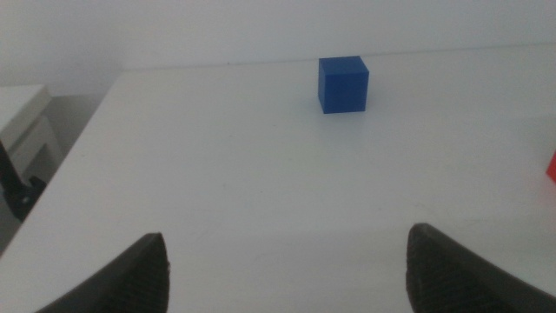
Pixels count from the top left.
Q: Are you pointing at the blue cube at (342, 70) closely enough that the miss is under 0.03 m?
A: No
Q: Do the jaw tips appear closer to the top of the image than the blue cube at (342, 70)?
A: No
